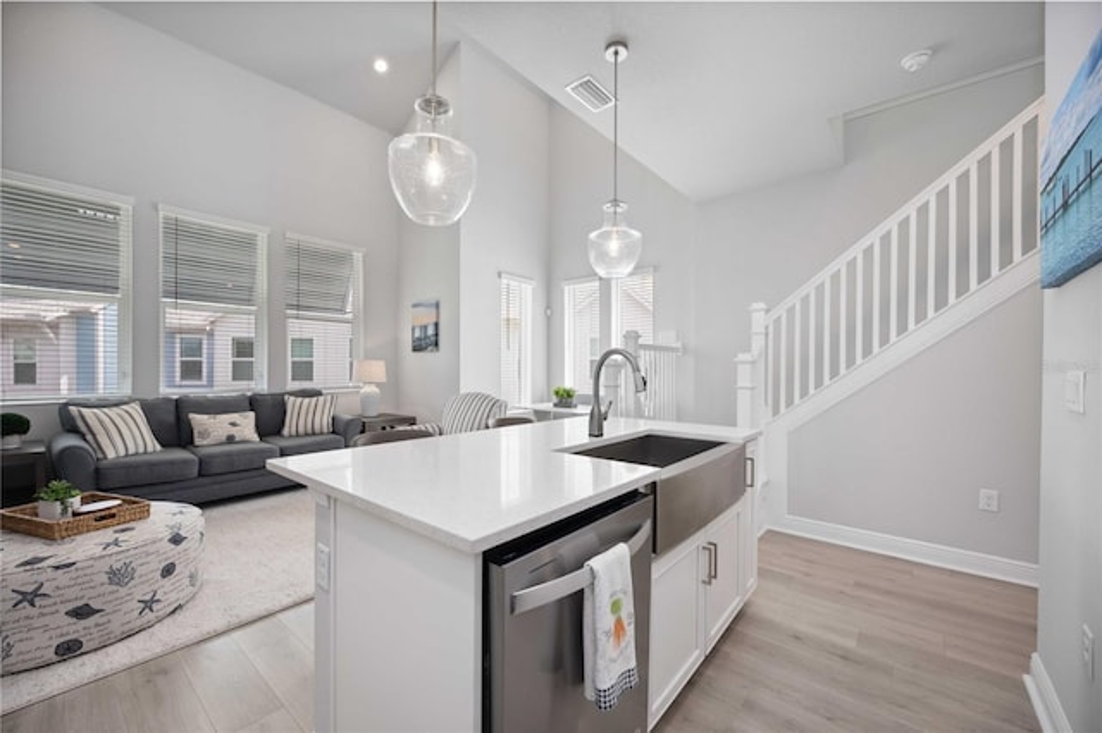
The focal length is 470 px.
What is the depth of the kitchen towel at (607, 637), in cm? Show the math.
Opposite edges: (605, 551), (612, 708)
Physical size ~ 36.8 cm
Apparent size = sqrt((612 - 605)**2 + (708 - 551)**2) = 157 px
Distance = focal length * physical size / apparent size = 470 * 36.8 / 157 = 110.2 cm
